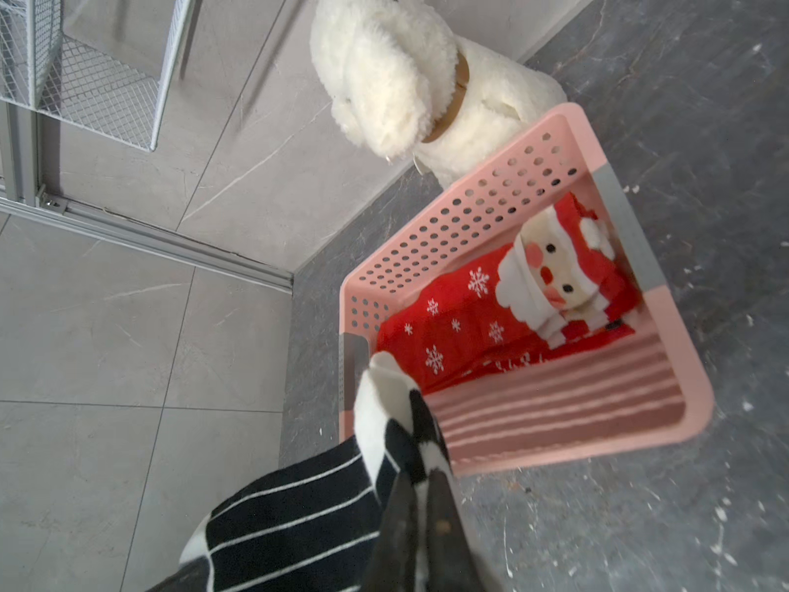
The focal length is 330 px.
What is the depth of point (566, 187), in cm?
29.4
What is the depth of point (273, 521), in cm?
15.7
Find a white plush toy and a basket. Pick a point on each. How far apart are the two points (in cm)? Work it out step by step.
White plush toy: at (416, 103), depth ~ 20.5 cm
Basket: at (620, 397), depth ~ 23.4 cm
Offset across the image ~ 22.8 cm
Depth offset = 23.4 - 20.5 = 2.9 cm
Total distance = sqrt(offset across the image**2 + depth offset**2) = sqrt(22.8**2 + 2.9**2) = 23.0 cm
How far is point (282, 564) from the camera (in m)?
0.148
